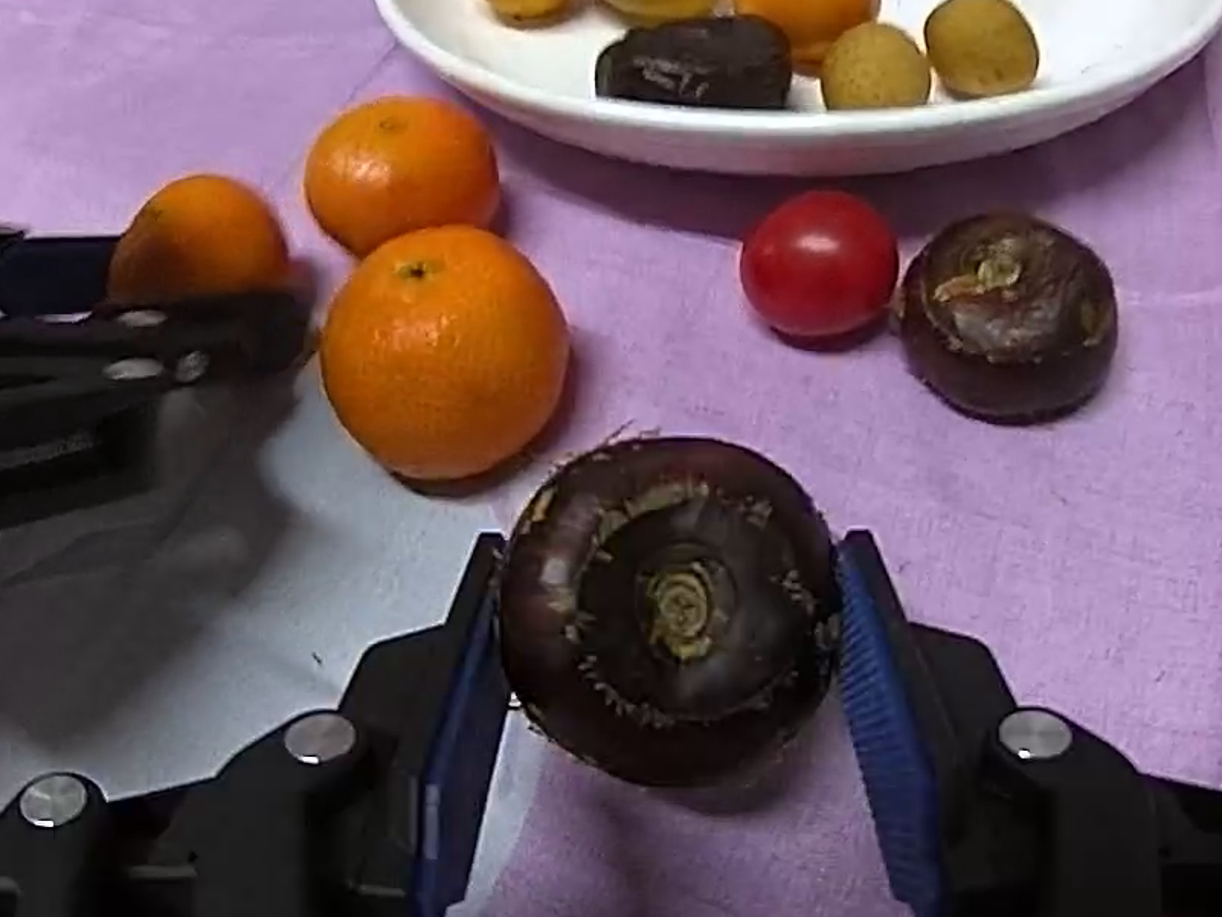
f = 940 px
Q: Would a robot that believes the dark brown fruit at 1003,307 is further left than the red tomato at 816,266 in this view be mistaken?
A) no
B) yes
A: B
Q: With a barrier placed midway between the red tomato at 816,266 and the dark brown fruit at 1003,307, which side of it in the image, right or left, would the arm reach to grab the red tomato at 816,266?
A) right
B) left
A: B
